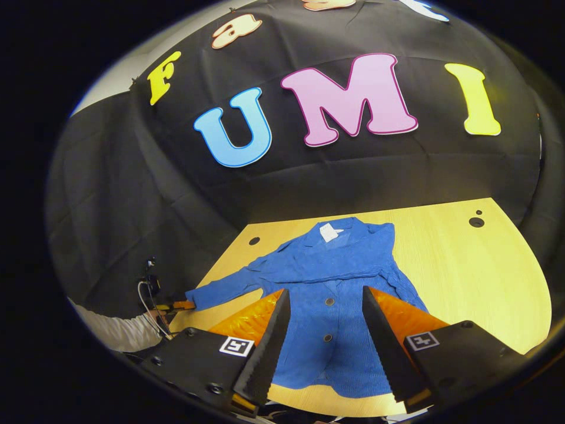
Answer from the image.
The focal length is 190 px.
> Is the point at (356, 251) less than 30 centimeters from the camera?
nope
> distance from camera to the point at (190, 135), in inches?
28 inches
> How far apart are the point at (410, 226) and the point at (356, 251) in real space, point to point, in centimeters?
21 centimeters
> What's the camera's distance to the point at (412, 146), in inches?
17 inches
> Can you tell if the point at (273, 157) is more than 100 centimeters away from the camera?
nope
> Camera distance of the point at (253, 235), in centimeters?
87 centimeters
